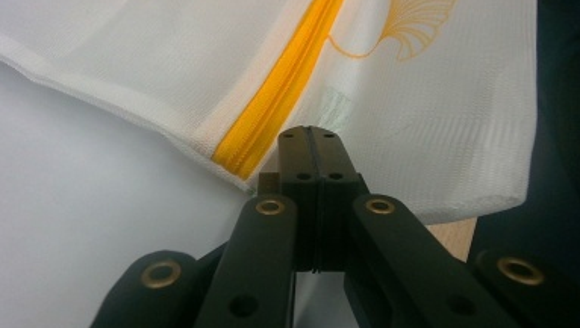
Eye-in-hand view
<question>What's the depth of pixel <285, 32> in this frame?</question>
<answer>Close to 5.3 inches.</answer>
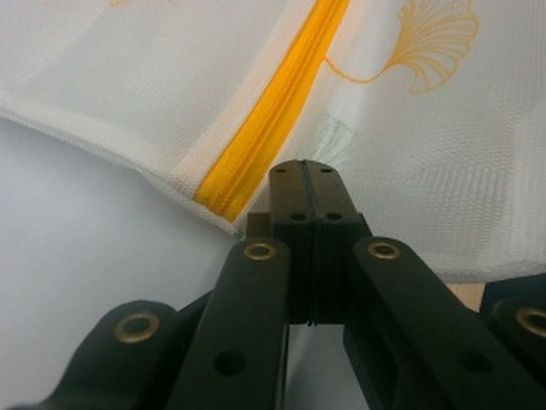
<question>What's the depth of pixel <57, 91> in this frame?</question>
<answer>Close to 4.7 inches.</answer>
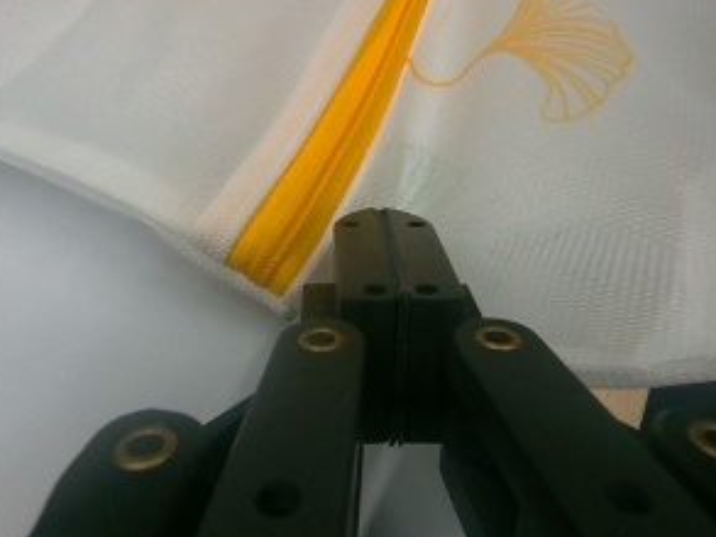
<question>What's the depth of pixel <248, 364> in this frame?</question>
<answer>Close to 4.0 inches.</answer>
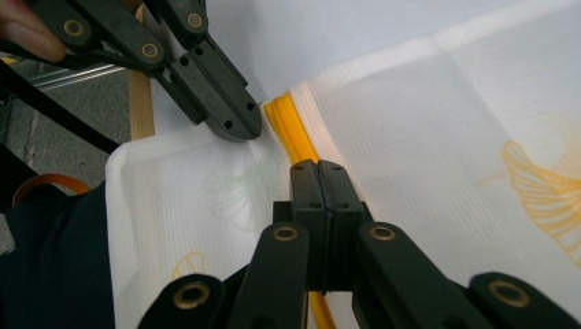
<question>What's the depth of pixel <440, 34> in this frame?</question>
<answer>Close to 5.9 inches.</answer>
